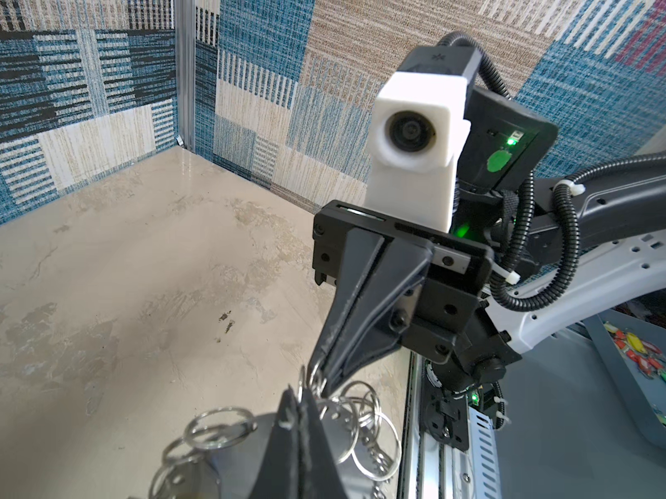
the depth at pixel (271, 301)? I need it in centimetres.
Pixel (271, 301) sits about 49.1 centimetres away.
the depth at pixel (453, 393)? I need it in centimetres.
Pixel (453, 393) sits about 47.7 centimetres away.
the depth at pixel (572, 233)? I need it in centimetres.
Pixel (572, 233) sits about 24.9 centimetres away.
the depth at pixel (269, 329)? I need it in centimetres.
Pixel (269, 329) sits about 45.3 centimetres away.
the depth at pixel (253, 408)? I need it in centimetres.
Pixel (253, 408) sits about 36.8 centimetres away.
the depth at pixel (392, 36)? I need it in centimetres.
Pixel (392, 36) sits about 53.1 centimetres away.
